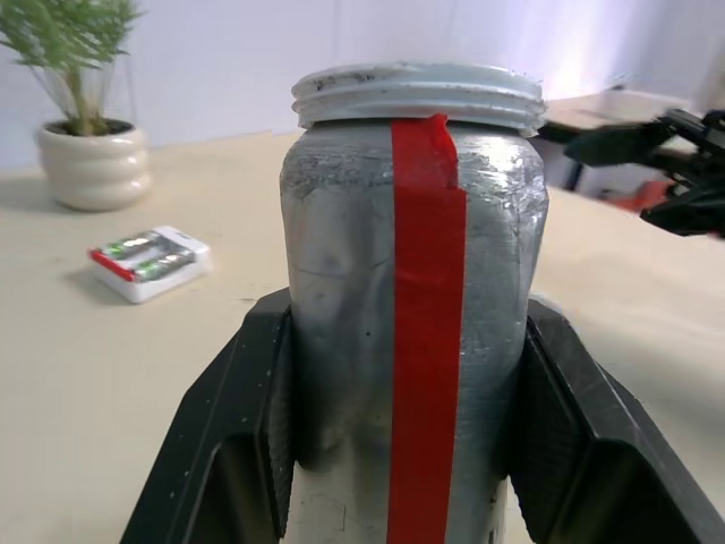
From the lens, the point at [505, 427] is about 7 cm away.
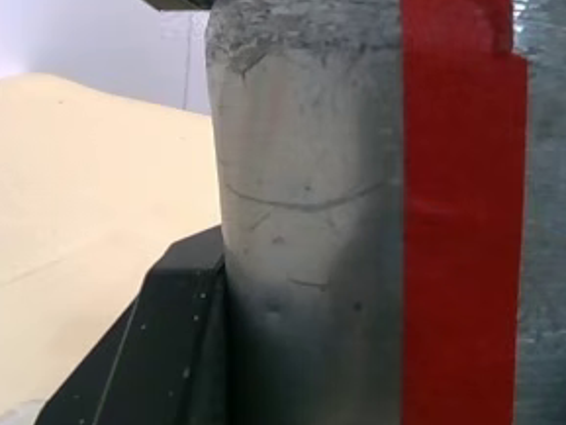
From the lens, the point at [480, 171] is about 6 cm away.
